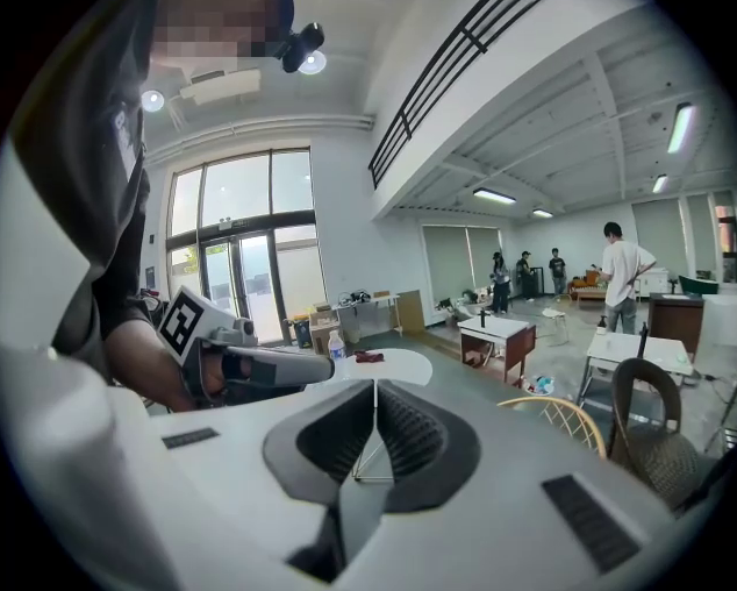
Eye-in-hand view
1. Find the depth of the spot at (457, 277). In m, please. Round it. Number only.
4.4
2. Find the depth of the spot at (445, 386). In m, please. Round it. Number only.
1.5
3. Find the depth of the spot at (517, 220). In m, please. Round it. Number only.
4.5
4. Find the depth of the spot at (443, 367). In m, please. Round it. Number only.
1.8
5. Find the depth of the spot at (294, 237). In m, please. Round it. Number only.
3.3
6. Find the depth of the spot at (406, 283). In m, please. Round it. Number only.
3.8
